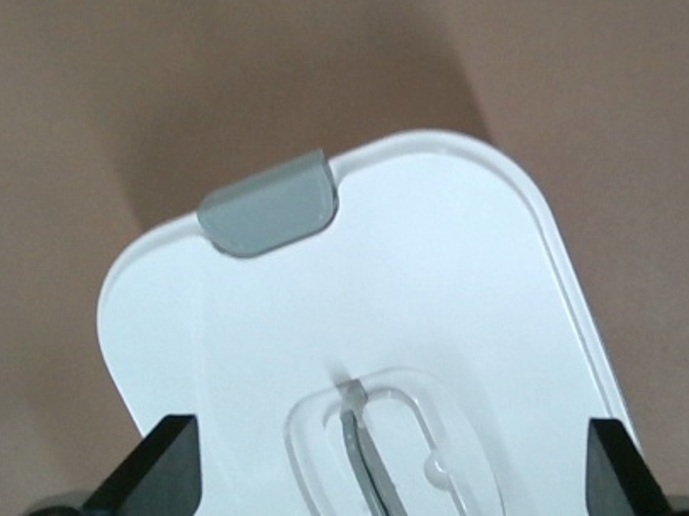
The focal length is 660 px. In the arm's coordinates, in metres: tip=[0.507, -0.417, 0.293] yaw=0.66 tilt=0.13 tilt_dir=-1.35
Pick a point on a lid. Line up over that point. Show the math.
Lid: pixel (396, 282)
Where the gripper would land: (429, 277)
Offset right in the picture ≈ -0.015 m
Offset up in the picture ≈ -0.003 m
Picture right, in the arm's axes = (cos(yaw), sin(yaw)) = (cos(0.66), sin(0.66)) = (0.790, 0.613)
Picture up, in the arm's axes = (-sin(yaw), cos(yaw)) = (-0.613, 0.790)
Move = offset right × picture right + offset up × picture up = -0.015 × (0.790, 0.613) + (-0.003) × (-0.613, 0.790) = (-0.010, -0.012) m
New position = tip + move = (0.507, -0.417) + (-0.010, -0.012) = (0.497, -0.429) m
Distance to move = √((-0.010)² + (-0.012)²) = 0.016 m
Lined up before the move (within 0.02 m)? 0.016 < 0.02, so yes
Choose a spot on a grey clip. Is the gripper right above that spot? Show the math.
Grey clip: pixel (272, 204)
Where the gripper would land: (429, 277)
Offset right in the picture ≈ -0.067 m
Offset up in the picture ≈ 0.037 m
Picture right, in the arm's axes = (cos(yaw), sin(yaw)) = (cos(0.66), sin(0.66)) = (0.790, 0.613)
Picture up, in the arm's axes = (-sin(yaw), cos(yaw)) = (-0.613, 0.790)
Move = offset right × picture right + offset up × picture up = -0.067 × (0.790, 0.613) + 0.037 × (-0.613, 0.790) = (-0.076, -0.012) m
New position = tip + move = (0.507, -0.417) + (-0.076, -0.012) = (0.431, -0.429) m
Distance to move = √((-0.076)² + (-0.012)²) = 0.077 m
Lined up (within 0.02 m)? 0.077 ≥ 0.02, so no
